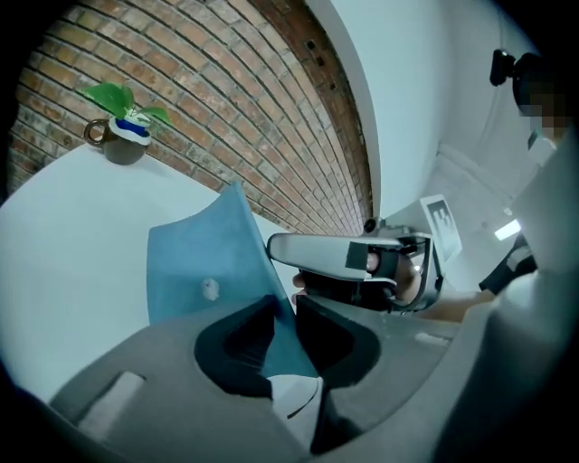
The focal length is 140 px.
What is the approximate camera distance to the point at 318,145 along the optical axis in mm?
594

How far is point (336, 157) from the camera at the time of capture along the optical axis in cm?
69.8

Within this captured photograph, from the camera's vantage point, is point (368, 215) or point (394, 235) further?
point (368, 215)

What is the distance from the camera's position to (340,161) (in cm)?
72.8

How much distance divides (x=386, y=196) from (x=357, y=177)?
0.44 meters

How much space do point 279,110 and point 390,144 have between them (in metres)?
0.68

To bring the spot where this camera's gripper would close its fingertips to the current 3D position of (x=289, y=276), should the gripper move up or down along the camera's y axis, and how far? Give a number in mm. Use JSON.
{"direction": "down", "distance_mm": 85}

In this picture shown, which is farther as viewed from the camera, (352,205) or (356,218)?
(356,218)

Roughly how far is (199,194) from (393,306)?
16.61 inches

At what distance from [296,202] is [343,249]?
713mm

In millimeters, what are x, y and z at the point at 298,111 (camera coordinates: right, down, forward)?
(46, -461, 442)

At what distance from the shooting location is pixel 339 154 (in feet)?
2.25

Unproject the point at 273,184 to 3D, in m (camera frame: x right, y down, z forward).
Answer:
(-0.061, -0.207, 0.632)

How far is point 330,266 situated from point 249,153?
529 mm

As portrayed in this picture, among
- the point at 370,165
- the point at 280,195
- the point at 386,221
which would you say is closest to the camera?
the point at 386,221

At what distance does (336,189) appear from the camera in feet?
2.90

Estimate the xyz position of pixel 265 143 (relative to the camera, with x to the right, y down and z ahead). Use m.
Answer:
(-0.082, -0.332, 0.480)

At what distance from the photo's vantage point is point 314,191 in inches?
31.33

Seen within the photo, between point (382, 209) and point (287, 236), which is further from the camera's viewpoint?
point (382, 209)

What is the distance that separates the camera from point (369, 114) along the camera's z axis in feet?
1.49

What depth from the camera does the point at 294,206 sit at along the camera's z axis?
80.1 cm

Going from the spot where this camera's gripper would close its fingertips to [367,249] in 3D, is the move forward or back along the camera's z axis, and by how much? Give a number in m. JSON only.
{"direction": "back", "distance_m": 0.023}

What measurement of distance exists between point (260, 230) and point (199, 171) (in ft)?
1.02

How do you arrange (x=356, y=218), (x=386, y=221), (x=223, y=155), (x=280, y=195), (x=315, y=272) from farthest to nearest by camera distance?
(x=356, y=218) > (x=280, y=195) > (x=223, y=155) > (x=386, y=221) > (x=315, y=272)

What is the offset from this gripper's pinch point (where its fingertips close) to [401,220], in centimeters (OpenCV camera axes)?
(10.4, -6.1, 0.1)

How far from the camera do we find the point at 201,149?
383mm

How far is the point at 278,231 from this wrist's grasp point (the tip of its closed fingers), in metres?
0.52
